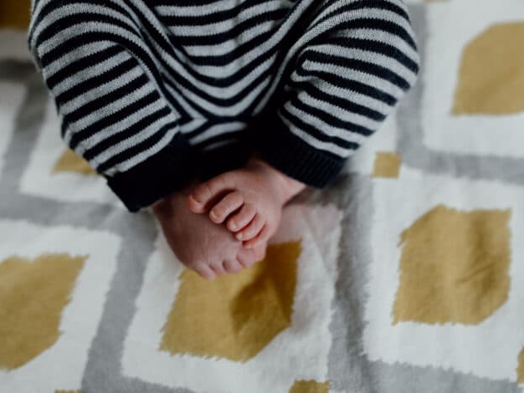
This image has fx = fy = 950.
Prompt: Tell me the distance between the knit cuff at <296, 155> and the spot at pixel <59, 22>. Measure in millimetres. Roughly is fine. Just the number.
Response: 172

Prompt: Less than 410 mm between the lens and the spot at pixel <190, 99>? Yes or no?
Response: no

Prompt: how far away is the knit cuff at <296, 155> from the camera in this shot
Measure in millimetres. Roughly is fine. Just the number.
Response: 621

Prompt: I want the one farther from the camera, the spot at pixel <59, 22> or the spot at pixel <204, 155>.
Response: spot at pixel <204, 155>

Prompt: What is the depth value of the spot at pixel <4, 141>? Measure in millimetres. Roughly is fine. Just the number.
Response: 727

